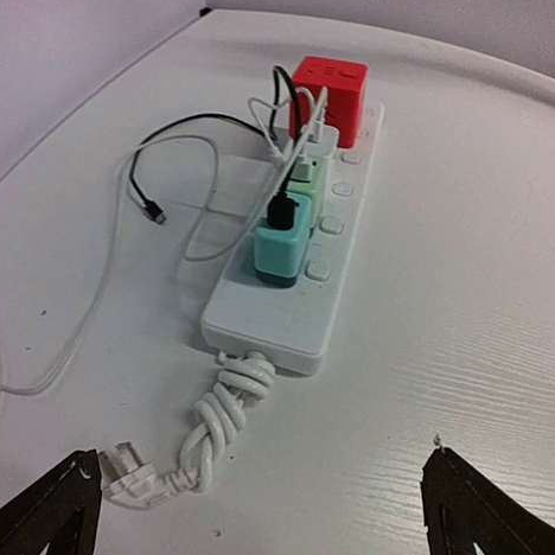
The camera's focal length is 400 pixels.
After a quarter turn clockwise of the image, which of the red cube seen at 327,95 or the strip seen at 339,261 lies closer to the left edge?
the strip
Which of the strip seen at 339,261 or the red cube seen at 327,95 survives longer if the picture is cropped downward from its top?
the strip
